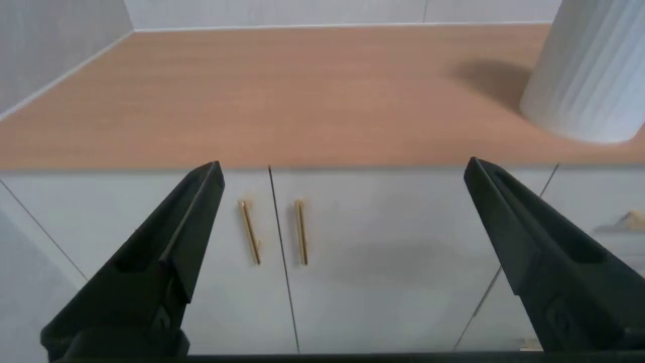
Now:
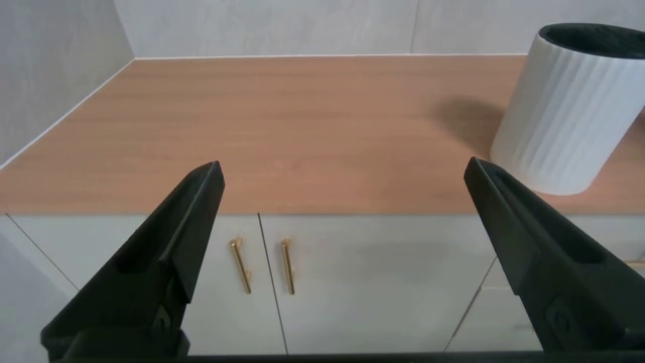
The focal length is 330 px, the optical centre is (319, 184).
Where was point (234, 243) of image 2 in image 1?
[243, 203]
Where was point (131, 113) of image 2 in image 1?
[130, 77]
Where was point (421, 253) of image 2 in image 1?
[446, 217]
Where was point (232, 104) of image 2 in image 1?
[237, 68]
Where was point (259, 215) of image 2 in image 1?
[270, 169]
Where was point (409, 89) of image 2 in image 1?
[425, 53]
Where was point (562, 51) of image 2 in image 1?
out of view
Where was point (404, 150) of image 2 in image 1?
[426, 106]
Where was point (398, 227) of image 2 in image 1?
[423, 184]
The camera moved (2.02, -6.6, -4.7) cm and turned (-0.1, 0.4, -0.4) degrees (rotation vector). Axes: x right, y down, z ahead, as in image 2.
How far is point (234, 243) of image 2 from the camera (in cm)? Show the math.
Match in image 1: (243, 203)
Lens distortion: small
Without the rotation = (243, 203) rotated by (0.1, -0.4, 0.4) degrees = (240, 202)
Disparity in y = 202 − 243 = -41 px
Pixels from centre = 202 − 184 = 18 px
Depth = (focal length × move down − pixels from centre × move ahead) ÷ disparity = (330 × (-6.6) − 18 × (-4.7)) ÷ (-41) = (-2178 − (-84.6)) ÷ (-41) = -2093.4 ÷ (-41) = 51.1 cm
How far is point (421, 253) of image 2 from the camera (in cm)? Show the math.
Match in image 1: (446, 217)
Lens distortion: small
Without the rotation = (446, 217) rotated by (0.1, -0.4, 0.4) degrees = (443, 217)
Disparity in y = 217 − 253 = -36 px
Pixels from centre = 217 − 184 = 33 px
Depth = (focal length × move down − pixels from centre × move ahead) ÷ disparity = (330 × (-6.6) − 33 × (-4.7)) ÷ (-36) = (-2178 − (-155.1)) ÷ (-36) = -2022.9 ÷ (-36) = 56.2 cm
